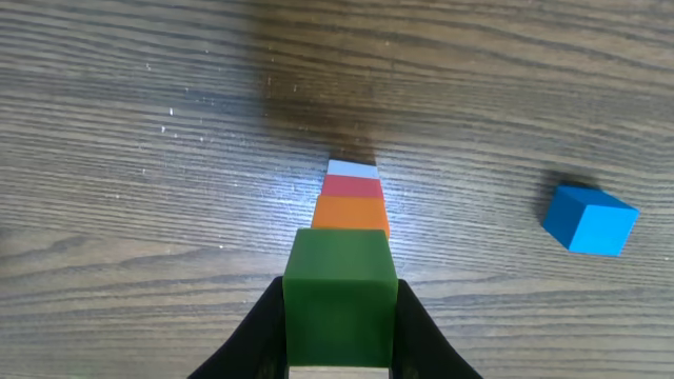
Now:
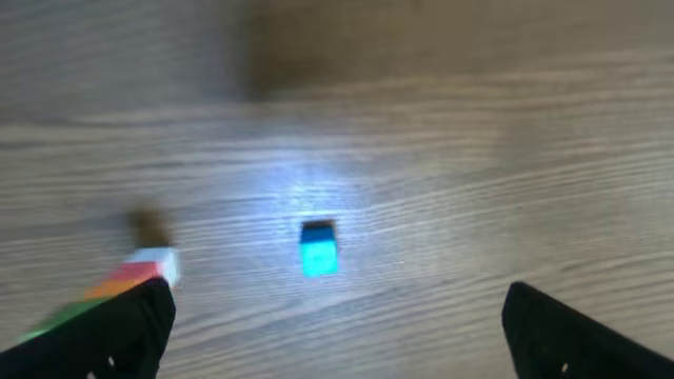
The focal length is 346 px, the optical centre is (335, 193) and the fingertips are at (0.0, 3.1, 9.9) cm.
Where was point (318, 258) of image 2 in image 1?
[601, 230]
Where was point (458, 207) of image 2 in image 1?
out of view
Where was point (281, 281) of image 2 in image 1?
[496, 246]
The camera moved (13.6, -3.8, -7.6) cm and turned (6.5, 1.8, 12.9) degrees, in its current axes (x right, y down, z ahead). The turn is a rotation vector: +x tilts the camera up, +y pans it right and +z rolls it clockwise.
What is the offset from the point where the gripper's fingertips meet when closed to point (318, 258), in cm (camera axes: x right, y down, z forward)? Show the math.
In image 1: (601, 230)
Lens distortion: small
Corrected for the turn = (601, 230) rotated by (-6.5, -1.8, -12.9) degrees = (592, 210)
Shift in x = 592 - 318 = 274 px
Pixels from centre = 592 - 335 = 257 px
Depth = (focal length * move right - pixels from centre * move ahead) / shift = (346 * 13.6 - 257 * (-7.6)) / 274 = (4705.6 - (-1953.2)) / 274 = 6658.8 / 274 = 24.3 cm
Right of the camera = (x - centre x) * depth / focal length = (318 - 335) * 24.3 / 346 = -1.2 cm
Down from the camera = (y - centre y) * depth / focal length = (258 - 193) * 24.3 / 346 = 4.6 cm
Offset = (right, down, depth) - fingertips = (-1.2, 4.6, 24.3) - (0.0, 3.1, 9.9) = (-1.2, 1.5, 14.4) cm
Would the fingertips close on that exact spot? no
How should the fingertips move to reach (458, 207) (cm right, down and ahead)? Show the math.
In image 1: out of view, so can't triangulate
Depth: about 27.0 cm
Right of the camera = (x - centre x) * depth / focal length = (458 - 335) * 27.0 / 346 = 9.6 cm
Down from the camera = (y - centre y) * depth / focal length = (207 - 193) * 27.0 / 346 = 1.1 cm
Offset = (right, down, depth) - fingertips = (9.6, 1.1, 27.0) - (0.0, 3.1, 9.9) = (9.6, -2.0, 17.1) cm
Would the fingertips close on that exact spot? no
